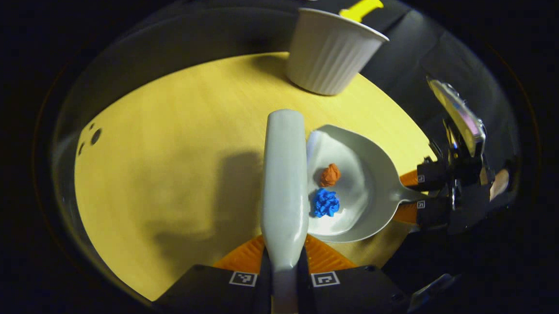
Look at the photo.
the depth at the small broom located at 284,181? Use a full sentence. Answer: From where the picture was taken, the small broom located at 284,181 is about 11.4 cm away.
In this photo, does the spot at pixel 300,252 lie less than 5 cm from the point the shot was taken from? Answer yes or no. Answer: No.
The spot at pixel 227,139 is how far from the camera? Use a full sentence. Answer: The range from the camera to the spot at pixel 227,139 is 24.1 cm.
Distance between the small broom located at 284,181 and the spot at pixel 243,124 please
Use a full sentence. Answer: The straight-line distance between the small broom located at 284,181 and the spot at pixel 243,124 is 18.4 cm.
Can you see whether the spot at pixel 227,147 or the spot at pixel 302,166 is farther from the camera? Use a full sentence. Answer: Measured from the camera, the farther of the spot at pixel 227,147 and the spot at pixel 302,166 is the spot at pixel 227,147.
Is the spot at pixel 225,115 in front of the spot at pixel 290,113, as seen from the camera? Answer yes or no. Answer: No.
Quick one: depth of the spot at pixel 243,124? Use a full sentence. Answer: The depth at the spot at pixel 243,124 is 26.2 cm.
